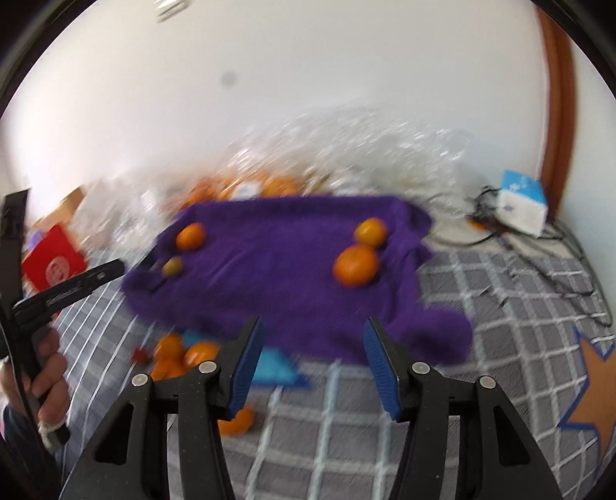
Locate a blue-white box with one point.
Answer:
(524,208)

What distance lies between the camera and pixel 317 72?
0.329 metres

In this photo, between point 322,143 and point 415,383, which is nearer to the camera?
point 415,383

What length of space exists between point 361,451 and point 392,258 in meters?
0.182

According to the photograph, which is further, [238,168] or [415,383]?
[238,168]

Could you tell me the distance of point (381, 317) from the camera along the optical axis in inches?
7.57

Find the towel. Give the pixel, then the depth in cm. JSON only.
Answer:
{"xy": [277, 277], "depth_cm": 25.7}

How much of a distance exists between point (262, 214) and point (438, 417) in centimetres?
33.5

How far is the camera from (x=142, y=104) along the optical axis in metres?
0.391

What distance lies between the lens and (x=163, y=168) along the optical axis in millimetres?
506

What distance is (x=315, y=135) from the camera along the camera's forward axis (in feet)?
1.229

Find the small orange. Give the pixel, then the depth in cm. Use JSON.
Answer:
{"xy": [370, 232], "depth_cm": 25.5}

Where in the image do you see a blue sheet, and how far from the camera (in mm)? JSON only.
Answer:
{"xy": [273, 369], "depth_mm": 182}

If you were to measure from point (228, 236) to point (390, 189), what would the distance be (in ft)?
0.830

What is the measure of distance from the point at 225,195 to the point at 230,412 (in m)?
0.416

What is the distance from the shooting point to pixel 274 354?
193mm

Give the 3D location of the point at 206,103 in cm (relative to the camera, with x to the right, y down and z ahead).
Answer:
(-22.8, -34.1, 38.9)

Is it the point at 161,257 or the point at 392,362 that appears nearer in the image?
the point at 392,362

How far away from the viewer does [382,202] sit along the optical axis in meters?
0.296

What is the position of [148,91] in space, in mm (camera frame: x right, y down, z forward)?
(-412, -428, 367)

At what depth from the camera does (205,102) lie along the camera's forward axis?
38.9cm
